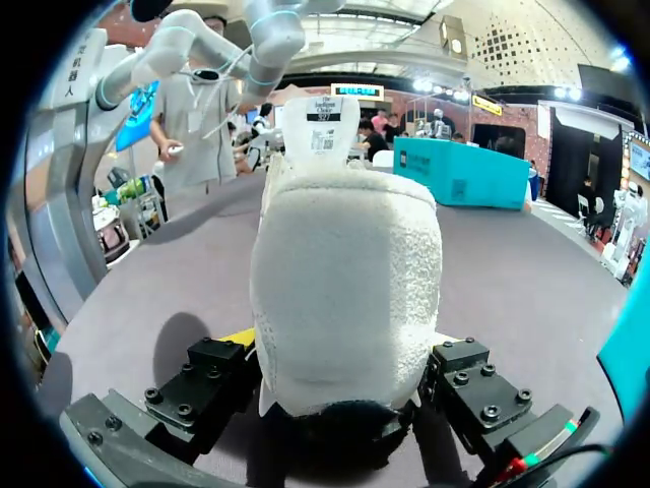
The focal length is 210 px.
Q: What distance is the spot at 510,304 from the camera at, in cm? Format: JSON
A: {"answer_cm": 16.0}
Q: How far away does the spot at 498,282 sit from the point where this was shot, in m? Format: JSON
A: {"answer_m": 0.192}
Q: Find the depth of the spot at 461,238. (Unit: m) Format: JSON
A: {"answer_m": 0.286}
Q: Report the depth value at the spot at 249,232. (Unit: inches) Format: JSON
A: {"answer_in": 12.4}
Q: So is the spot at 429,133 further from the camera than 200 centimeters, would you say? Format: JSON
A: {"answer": true}
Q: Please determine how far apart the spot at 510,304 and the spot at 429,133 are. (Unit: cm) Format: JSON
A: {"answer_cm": 512.3}
